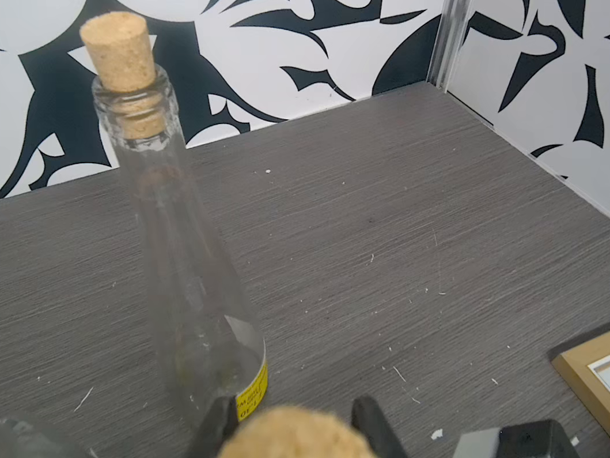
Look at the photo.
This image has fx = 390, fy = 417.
Operator: Could you estimate how far the spot at pixel 174,311 is from the camera, in centimeters?
Robot: 21.0 centimetres
Operator: Could you estimate how far the spot at pixel 499,362 is from the camera, in centimeters?
Robot: 41.6 centimetres
Operator: Could you estimate how far the spot at pixel 173,39 is from the camera, in centimeters?
Robot: 53.6 centimetres
Operator: Could you estimate how far the spot at pixel 127,367 is from the camera, in centimeters?
Robot: 39.8 centimetres
